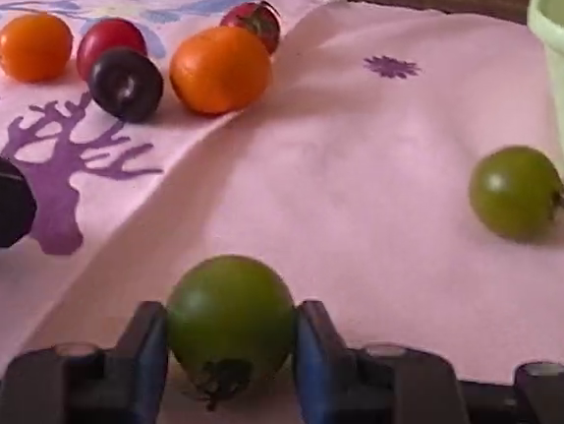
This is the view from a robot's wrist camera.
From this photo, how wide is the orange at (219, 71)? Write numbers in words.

four centimetres

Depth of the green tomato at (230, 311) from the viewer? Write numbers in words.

thirteen centimetres

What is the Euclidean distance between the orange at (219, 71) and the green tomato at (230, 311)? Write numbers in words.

fifteen centimetres

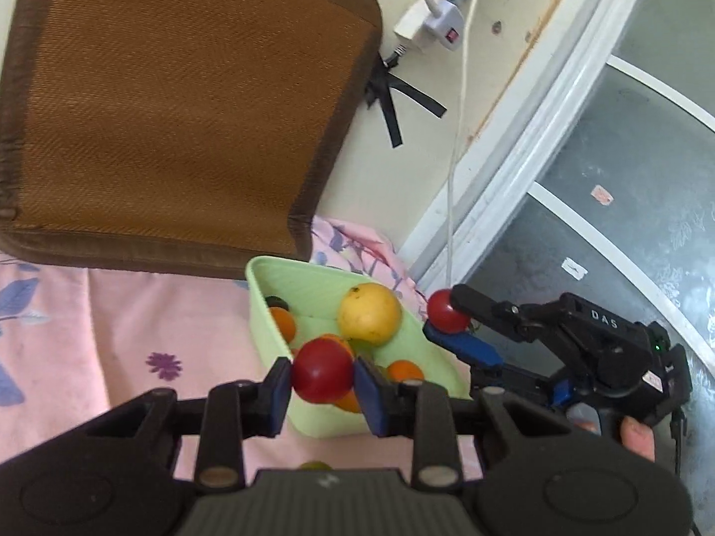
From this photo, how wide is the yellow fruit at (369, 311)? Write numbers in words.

six centimetres

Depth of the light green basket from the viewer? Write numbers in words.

thirty-six centimetres

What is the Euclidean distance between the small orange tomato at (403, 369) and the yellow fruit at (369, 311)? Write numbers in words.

six centimetres

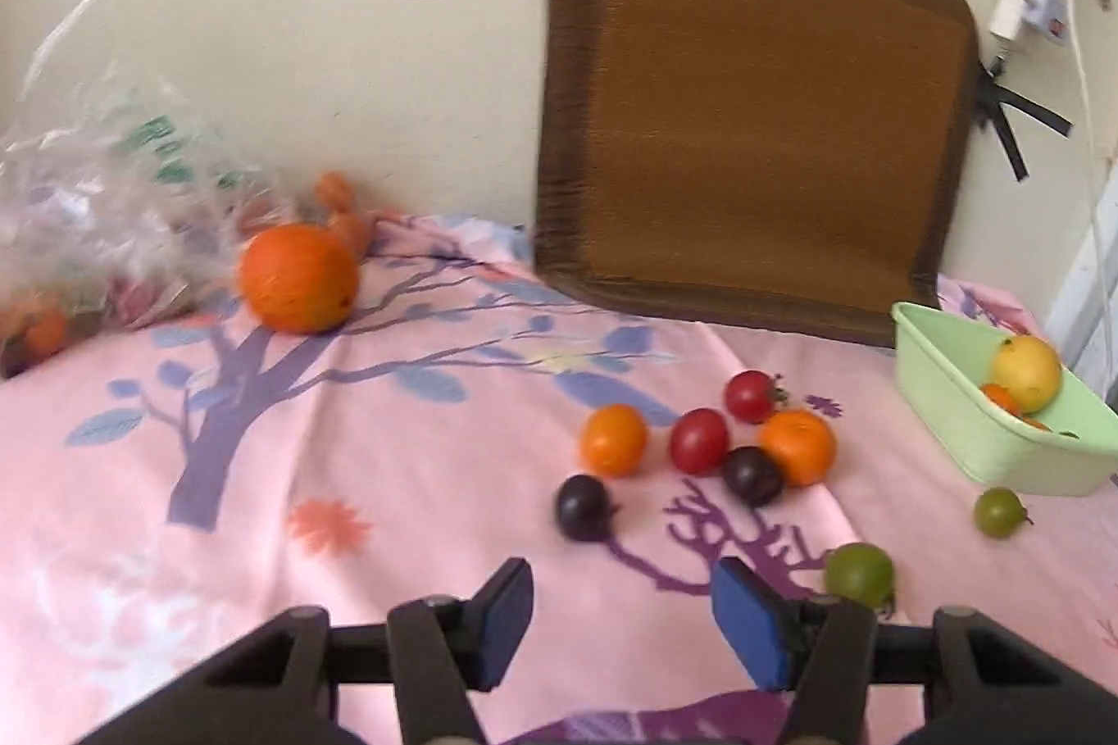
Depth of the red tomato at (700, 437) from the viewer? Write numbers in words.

twenty-seven centimetres

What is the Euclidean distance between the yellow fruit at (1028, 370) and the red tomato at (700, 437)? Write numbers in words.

thirty centimetres

